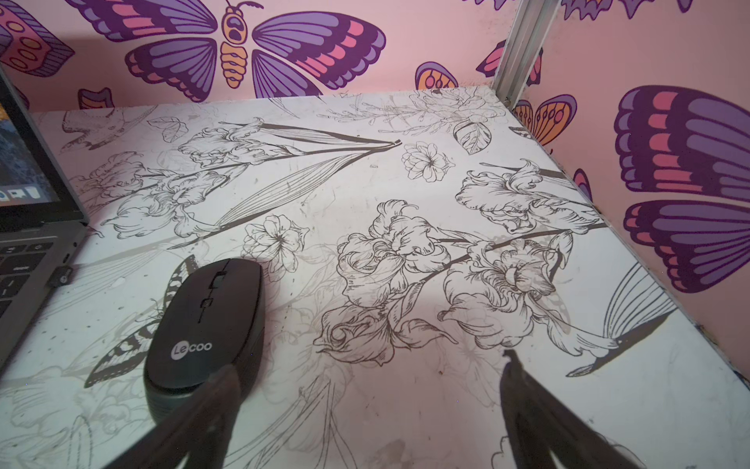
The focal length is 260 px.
What's the approach-axis offset to the wireless mouse receiver @ (61, 276) from the fingertips? Answer in a sentence.
Along where the gripper points, the separation between its tips and the wireless mouse receiver @ (61, 276) is 0.094m.

to reach the wireless mouse receiver @ (61, 276) do the jaws go right? Reply YES or NO.
NO.

how far in front of the tool tip is the black mouse @ (206, 325), along the approach
Answer in a sentence.
The fingertips would draw level with the black mouse @ (206, 325) after a forward move of 0.051m.

to reach the black mouse @ (206, 325) do the jaws go right? Reply YES or NO.
NO.

